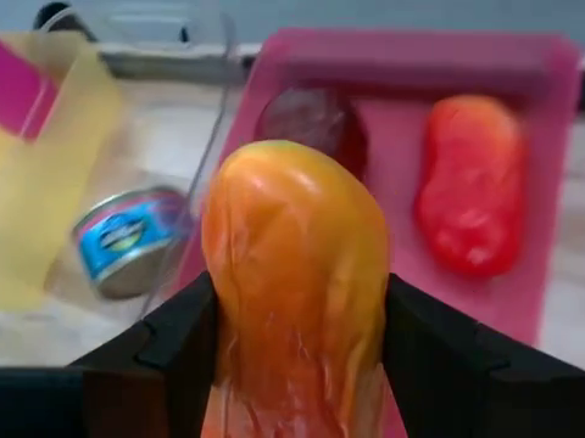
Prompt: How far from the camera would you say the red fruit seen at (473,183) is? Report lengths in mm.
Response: Estimated at 225 mm.

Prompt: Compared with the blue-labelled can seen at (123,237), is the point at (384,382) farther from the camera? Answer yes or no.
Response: no

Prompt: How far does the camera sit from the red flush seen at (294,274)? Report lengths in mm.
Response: 84 mm.

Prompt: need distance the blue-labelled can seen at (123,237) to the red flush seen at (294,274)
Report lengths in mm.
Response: About 185 mm.

